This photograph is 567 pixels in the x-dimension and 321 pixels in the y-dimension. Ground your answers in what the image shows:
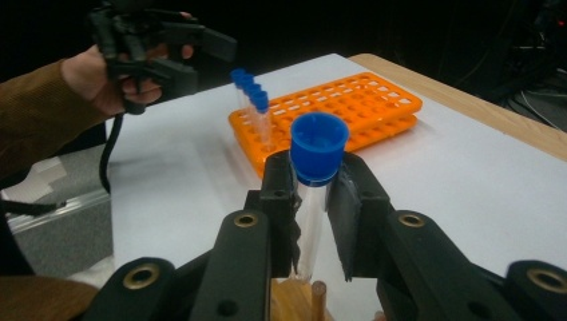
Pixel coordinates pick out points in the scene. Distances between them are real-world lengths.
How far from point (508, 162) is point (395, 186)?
14.7 cm

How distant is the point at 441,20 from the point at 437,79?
292 millimetres

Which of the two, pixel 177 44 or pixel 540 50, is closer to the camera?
pixel 177 44

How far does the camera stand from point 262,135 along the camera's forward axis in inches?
12.64

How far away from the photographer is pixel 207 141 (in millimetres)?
447

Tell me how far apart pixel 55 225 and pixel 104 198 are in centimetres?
20.8

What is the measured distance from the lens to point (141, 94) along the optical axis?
1.042 ft

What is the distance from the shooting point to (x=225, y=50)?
0.327 metres

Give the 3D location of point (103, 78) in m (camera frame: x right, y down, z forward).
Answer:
(-0.190, -0.087, 0.307)

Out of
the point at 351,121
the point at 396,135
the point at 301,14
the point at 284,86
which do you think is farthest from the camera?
the point at 301,14

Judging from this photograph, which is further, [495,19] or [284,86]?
[495,19]

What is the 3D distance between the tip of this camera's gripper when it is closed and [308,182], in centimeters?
3.0

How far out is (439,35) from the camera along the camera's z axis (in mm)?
1417

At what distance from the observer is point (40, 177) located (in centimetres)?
142.4

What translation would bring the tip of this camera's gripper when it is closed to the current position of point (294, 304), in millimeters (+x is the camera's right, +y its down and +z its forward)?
(1, 108, 118)

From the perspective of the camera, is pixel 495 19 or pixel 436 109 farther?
pixel 495 19

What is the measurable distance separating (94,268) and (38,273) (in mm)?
974

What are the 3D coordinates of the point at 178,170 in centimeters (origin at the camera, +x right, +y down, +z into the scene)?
(-14.4, 1.5, 39.9)

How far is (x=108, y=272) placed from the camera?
1.217 feet

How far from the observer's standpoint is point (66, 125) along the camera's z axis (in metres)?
0.324

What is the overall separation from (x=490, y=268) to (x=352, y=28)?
4.662 ft

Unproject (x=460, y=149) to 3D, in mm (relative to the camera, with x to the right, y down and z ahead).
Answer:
(232, -14, 377)

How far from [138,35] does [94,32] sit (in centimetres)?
3.7

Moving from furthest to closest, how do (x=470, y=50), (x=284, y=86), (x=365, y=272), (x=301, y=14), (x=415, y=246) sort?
1. (x=470, y=50)
2. (x=301, y=14)
3. (x=284, y=86)
4. (x=365, y=272)
5. (x=415, y=246)

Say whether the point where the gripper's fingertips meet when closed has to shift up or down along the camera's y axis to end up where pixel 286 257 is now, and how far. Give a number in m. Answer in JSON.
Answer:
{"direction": "down", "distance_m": 0.019}

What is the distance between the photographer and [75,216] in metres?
1.259

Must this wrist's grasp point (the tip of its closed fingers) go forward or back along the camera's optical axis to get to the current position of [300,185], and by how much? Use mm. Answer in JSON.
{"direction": "back", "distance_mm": 29}
